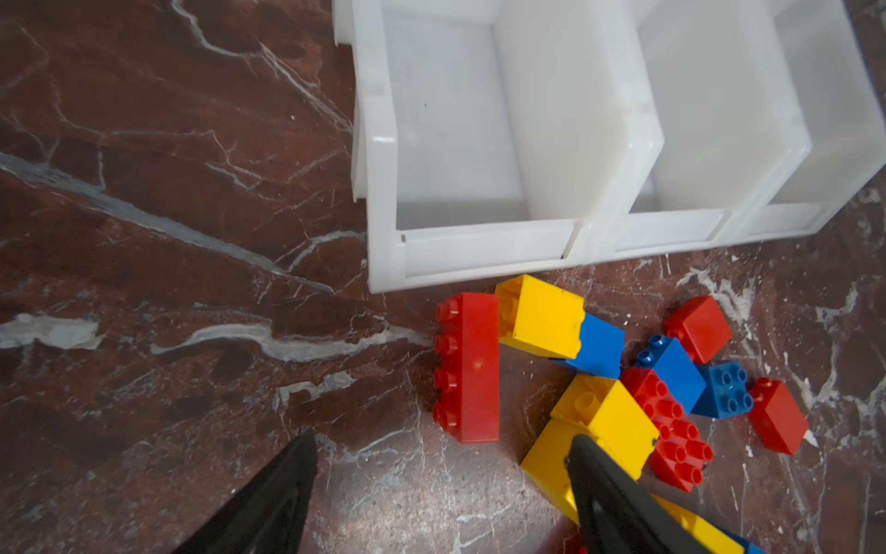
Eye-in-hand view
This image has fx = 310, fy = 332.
- Sliding the long red brick located at column 472, row 370 away from the yellow block located at column 609, row 417? Push it left or right, as the camera sees it?
- Left
- Someone told to hand over the left one of the yellow block located at column 609, row 417 and the long red brick located at column 472, row 370, as seen in this photo, gives the yellow block located at column 609, row 417. Was that wrong?
- Yes
